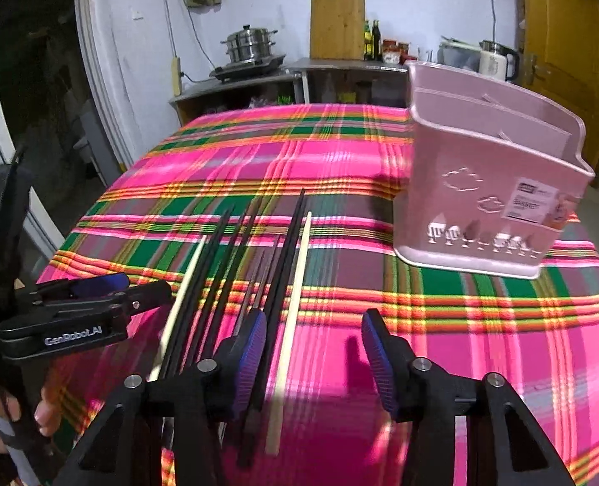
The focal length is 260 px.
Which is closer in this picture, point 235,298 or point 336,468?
point 336,468

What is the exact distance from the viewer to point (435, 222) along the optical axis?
16.1cm

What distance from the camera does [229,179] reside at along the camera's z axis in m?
0.309

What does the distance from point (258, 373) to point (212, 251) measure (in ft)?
0.395

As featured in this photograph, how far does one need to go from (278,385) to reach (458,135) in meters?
0.177

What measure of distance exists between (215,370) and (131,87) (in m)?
1.379

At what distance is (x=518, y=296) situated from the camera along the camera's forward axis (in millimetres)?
147

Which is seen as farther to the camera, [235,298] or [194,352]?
[235,298]

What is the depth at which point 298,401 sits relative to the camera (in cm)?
12.8

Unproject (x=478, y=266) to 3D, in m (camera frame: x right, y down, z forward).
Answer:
(0.143, 0.018, 0.170)

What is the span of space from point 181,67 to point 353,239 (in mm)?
1559

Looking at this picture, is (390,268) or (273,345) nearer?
(273,345)

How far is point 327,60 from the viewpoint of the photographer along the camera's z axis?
45.52 inches

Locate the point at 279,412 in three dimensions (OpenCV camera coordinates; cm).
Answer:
(-1.2, 9.7, 12.5)

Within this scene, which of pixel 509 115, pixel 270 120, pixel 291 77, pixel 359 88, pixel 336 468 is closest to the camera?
pixel 336 468

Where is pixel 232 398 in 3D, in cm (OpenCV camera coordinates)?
(-2.1, 4.7, 6.7)

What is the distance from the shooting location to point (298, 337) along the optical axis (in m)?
0.158

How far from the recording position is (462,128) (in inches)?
5.66

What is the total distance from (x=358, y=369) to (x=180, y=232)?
21.4 cm

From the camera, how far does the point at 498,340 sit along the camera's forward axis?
0.424 ft

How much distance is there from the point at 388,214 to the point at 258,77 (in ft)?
3.803

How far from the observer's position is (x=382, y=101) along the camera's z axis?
4.210 feet

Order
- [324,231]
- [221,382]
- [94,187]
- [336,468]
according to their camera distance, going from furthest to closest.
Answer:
[94,187] → [324,231] → [336,468] → [221,382]
